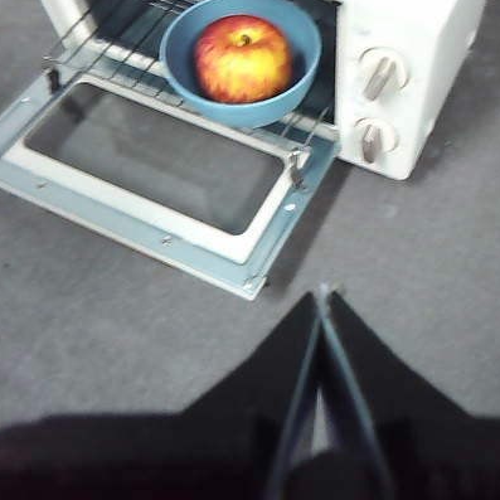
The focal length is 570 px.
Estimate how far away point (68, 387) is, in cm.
42.9
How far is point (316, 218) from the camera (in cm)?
51.2
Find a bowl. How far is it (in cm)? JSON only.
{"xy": [276, 9], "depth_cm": 43.6}
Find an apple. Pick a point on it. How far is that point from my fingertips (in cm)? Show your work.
Where the fingertips would meet: pixel (323, 305), depth: about 13.4 cm
Apple: pixel (242, 53), depth: about 41.2 cm
Ahead = object depth - fingertip depth = 41.2 - 13.4 = 27.8 cm
Right of the fingertips: about -5.9 cm
Down from the fingertips: about -12.9 cm
Straight-line distance = sqrt(ahead^2 + right^2 + down^2) = sqrt(27.8^2 + (-5.9)^2 + (-12.9)^2) = 31.2 cm
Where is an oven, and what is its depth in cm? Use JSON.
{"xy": [96, 144], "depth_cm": 55.0}
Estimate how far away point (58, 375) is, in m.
0.433
